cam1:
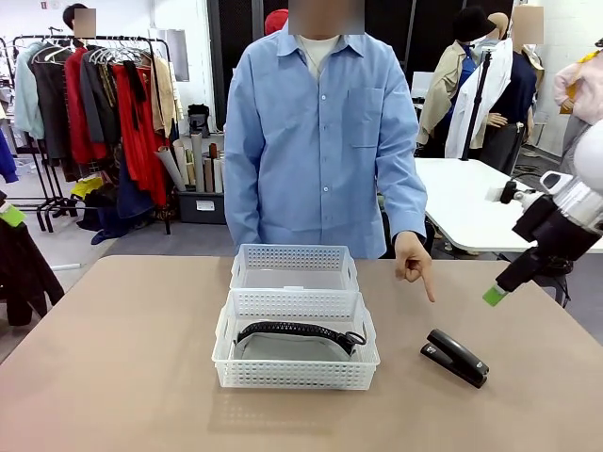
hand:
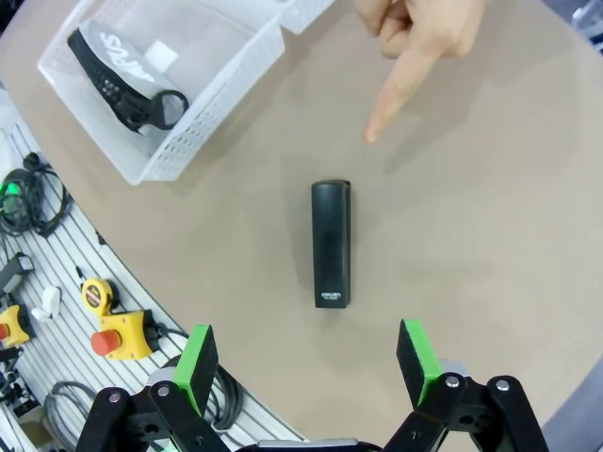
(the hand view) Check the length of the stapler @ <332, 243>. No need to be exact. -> ~11 cm.
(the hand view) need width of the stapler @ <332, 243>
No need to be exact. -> ~3 cm.
